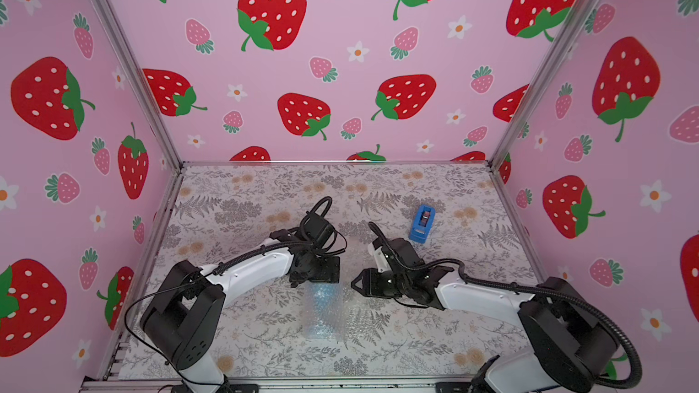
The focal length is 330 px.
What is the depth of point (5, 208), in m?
0.590
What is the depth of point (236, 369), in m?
0.805
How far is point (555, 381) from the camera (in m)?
0.470
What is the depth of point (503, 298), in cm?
51.8
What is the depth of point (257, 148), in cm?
124.4
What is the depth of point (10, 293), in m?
0.601
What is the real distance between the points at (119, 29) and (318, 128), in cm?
62.9
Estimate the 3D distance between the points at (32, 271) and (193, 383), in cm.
39.1
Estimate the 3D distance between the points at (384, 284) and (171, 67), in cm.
86.4
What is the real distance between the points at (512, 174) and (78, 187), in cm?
131.5
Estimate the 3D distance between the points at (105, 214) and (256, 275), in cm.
55.0
